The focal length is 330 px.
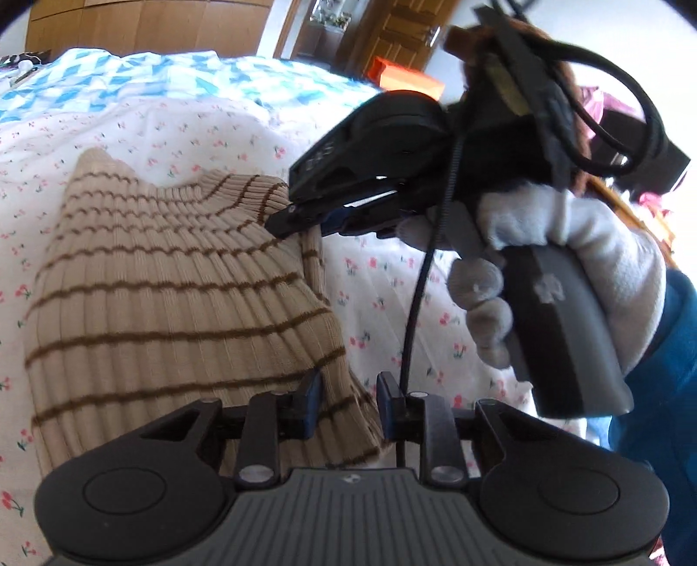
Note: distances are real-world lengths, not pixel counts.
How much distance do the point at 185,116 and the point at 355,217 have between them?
1.062ft

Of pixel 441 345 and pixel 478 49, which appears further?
pixel 441 345

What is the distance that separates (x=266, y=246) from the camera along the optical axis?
207mm

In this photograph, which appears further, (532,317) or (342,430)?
(342,430)

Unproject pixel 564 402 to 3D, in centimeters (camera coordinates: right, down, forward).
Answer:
(8.2, 3.9, 10.1)

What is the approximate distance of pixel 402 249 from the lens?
329 millimetres

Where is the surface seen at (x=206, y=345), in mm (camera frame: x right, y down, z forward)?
(-71, 22, 148)

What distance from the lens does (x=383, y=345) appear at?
0.25 metres

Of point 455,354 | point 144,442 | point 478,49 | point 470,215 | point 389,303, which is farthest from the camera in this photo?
point 389,303

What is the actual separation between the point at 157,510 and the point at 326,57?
5.22 metres

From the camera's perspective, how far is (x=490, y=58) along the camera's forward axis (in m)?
0.09

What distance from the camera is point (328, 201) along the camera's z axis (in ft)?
0.54

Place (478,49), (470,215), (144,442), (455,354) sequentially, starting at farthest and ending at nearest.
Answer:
(455,354)
(470,215)
(478,49)
(144,442)

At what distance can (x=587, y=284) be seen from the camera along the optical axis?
0.10 metres

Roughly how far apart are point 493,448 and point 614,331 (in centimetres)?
7.7

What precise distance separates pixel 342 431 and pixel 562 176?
141mm

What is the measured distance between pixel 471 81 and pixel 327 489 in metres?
0.14

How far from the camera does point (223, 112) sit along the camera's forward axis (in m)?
0.36

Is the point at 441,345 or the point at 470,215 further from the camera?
the point at 441,345

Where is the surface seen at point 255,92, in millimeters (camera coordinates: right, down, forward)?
(-207, -454, 575)

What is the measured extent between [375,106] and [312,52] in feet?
18.14

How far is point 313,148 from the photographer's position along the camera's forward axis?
0.13 m

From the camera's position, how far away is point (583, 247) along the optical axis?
10.0 centimetres
